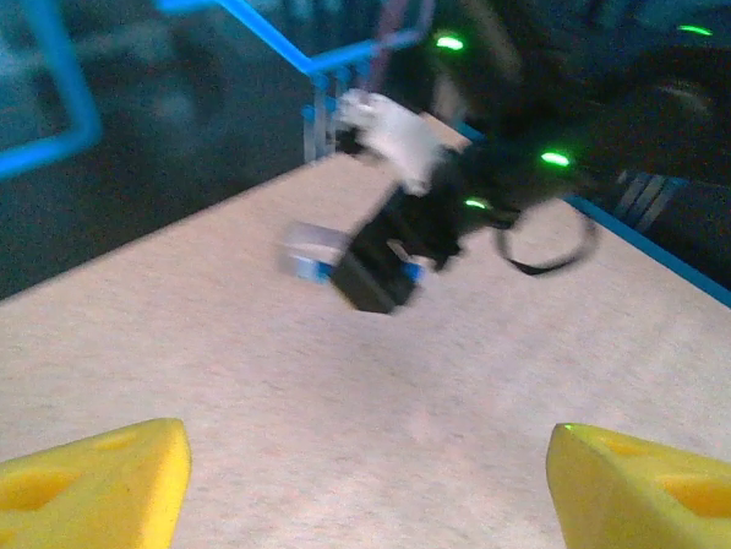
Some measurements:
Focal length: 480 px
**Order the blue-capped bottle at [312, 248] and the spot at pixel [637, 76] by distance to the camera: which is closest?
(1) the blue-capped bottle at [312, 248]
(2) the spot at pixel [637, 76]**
(2) the spot at pixel [637, 76]

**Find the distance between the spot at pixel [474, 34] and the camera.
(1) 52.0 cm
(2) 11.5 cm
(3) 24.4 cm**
(3) 24.4 cm

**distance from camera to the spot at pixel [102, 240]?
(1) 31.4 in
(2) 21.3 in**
(2) 21.3 in

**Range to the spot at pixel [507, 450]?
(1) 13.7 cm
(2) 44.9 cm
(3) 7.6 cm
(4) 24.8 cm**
(2) 44.9 cm

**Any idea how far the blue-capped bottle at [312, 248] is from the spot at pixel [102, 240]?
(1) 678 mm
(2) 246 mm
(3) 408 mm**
(2) 246 mm

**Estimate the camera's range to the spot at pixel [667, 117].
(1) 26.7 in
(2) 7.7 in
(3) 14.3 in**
(2) 7.7 in

